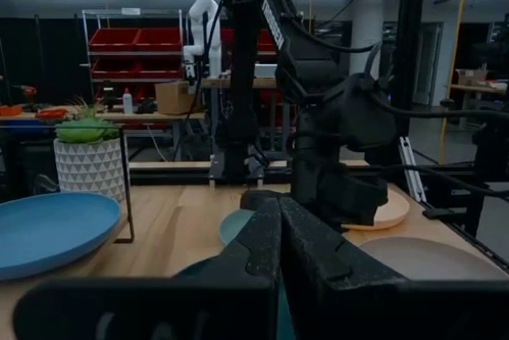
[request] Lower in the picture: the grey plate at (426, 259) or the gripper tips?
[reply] the grey plate at (426, 259)
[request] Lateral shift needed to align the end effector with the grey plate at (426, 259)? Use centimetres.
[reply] 23.7 cm right
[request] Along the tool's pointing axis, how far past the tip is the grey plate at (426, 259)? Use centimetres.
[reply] 29.6 cm
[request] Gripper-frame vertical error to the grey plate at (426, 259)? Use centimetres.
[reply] 23.9 cm down
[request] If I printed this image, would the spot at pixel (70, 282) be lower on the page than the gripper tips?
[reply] yes
